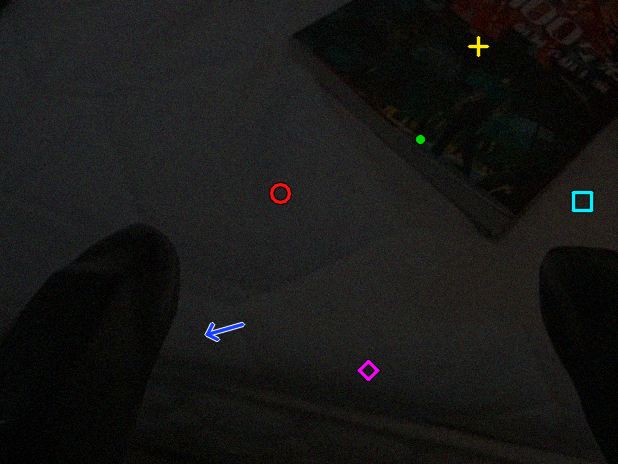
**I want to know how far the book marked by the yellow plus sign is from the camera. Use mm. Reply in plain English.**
Looking through the camera, the book marked by the yellow plus sign is about 289 millimetres away.

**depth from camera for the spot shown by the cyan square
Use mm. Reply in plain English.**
From the viewpoint of this photo, the spot shown by the cyan square is 266 millimetres away.

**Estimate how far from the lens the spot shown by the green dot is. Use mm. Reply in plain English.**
Looking through the camera, the spot shown by the green dot is about 258 millimetres away.

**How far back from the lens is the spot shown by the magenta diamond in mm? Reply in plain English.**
In this image, the depth of the spot shown by the magenta diamond is roughly 255 millimetres.

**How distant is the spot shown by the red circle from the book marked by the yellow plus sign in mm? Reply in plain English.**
The direct distance between the book marked by the yellow plus sign and the spot shown by the red circle works out to 133 millimetres.

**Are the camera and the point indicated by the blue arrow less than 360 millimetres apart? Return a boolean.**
True

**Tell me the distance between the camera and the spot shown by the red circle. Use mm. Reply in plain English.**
The depth of the spot shown by the red circle is 256 millimetres.

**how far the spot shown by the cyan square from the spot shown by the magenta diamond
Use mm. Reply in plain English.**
From the spot shown by the cyan square to the spot shown by the magenta diamond it is 130 millimetres.

